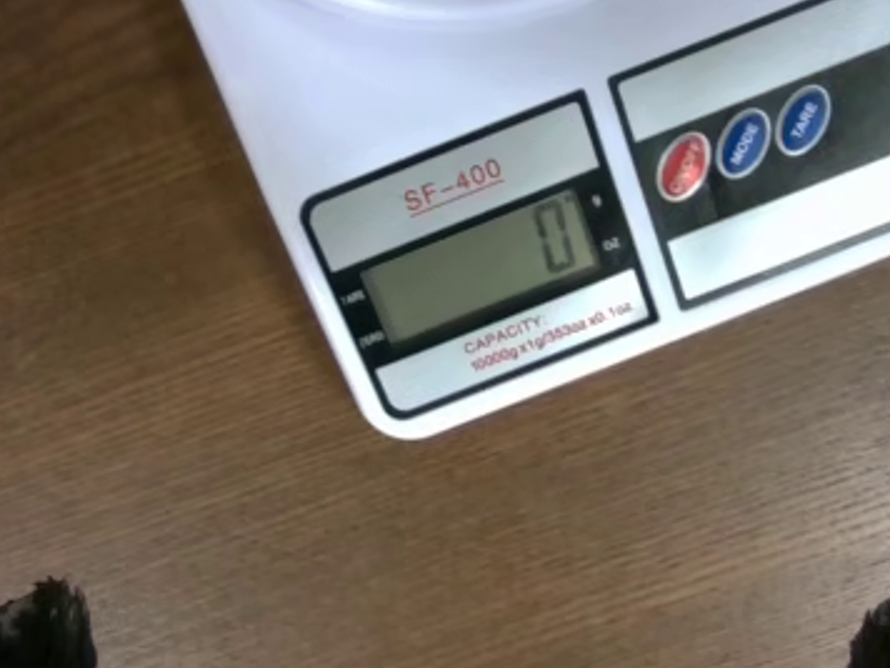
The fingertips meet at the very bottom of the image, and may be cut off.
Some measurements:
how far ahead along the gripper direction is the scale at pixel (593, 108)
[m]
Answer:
0.114 m
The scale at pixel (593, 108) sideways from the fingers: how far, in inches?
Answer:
1.0 in to the right
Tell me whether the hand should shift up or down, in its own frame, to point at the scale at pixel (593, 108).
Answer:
up
